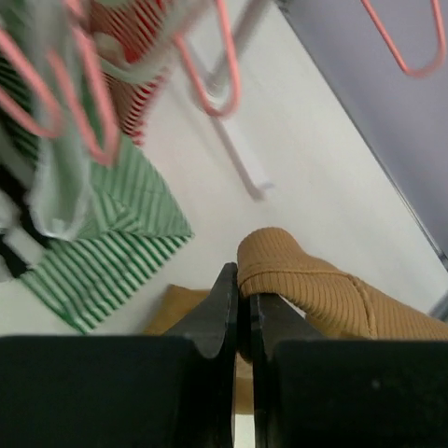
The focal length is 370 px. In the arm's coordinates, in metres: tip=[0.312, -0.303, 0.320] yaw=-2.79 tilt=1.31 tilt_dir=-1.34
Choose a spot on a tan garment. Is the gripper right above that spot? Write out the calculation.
Tan garment: at (327, 303)
Where the gripper would land: (247, 274)
Error right in the picture ≈ 0.015 m
Error up in the picture ≈ -0.016 m
Picture right, in the arm's axes = (cos(yaw), sin(yaw)) = (cos(-2.79), sin(-2.79)) = (-0.939, -0.344)
Picture up, in the arm's axes = (-sin(yaw), cos(yaw)) = (0.344, -0.939)
Move = error right * picture right + error up * picture up = 0.015 * (-0.939, -0.344) + (-0.016) * (0.344, -0.939) = (-0.020, 0.010) m
Target = tip + move = (0.312, -0.303) + (-0.020, 0.010) = (0.292, -0.293) m
Distance to move = sqrt((-0.020)^2 + 0.010^2) = 0.022 m
Lined up (within 0.02 m)? 0.022 >= 0.02, so no
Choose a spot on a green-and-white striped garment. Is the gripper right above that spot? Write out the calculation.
Green-and-white striped garment: at (135, 228)
Where the gripper would land: (247, 274)
Error right in the picture ≈ -0.020 m
Error up in the picture ≈ 0.105 m
Picture right, in the arm's axes = (cos(yaw), sin(yaw)) = (cos(-2.79), sin(-2.79)) = (-0.939, -0.344)
Picture up, in the arm's axes = (-sin(yaw), cos(yaw)) = (0.344, -0.939)
Move = error right * picture right + error up * picture up = -0.020 * (-0.939, -0.344) + 0.105 * (0.344, -0.939) = (0.055, -0.092) m
Target = tip + move = (0.312, -0.303) + (0.055, -0.092) = (0.367, -0.395) m
Distance to move = sqrt(0.055^2 + (-0.092)^2) = 0.107 m
Lined up (within 0.02 m)? 0.107 >= 0.02, so no
